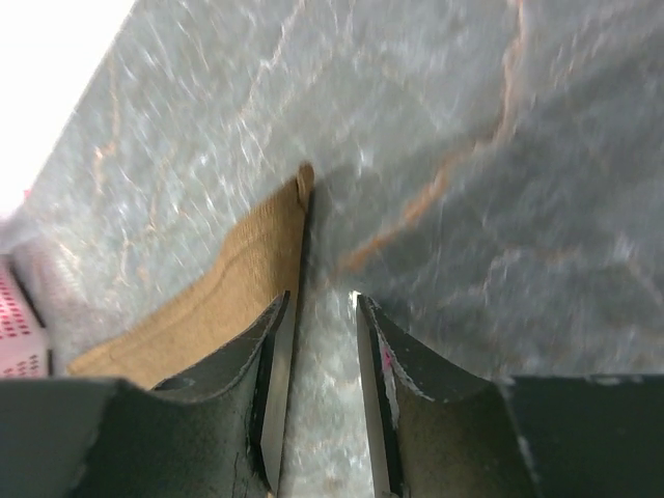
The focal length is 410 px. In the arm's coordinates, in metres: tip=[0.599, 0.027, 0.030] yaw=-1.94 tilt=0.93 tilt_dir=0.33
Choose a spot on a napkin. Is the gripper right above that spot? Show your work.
Napkin: at (223, 296)
Spot straight below the gripper: (347, 297)
Offset right in the picture ≈ -0.075 m
Offset up in the picture ≈ -0.013 m
Picture right, in the arm's axes = (cos(yaw), sin(yaw)) = (cos(-1.94), sin(-1.94)) = (-0.361, -0.933)
Picture up, in the arm's axes = (-sin(yaw), cos(yaw)) = (0.933, -0.361)
Move = offset right × picture right + offset up × picture up = -0.075 × (-0.361, -0.933) + (-0.013) × (0.933, -0.361) = (0.015, 0.075) m
Goal = tip + move = (0.599, 0.027) + (0.015, 0.075) = (0.614, 0.102) m
Distance to move = √(0.015² + 0.075²) = 0.076 m
Lined up (within 0.02 m)? 0.076 ≥ 0.02, so no
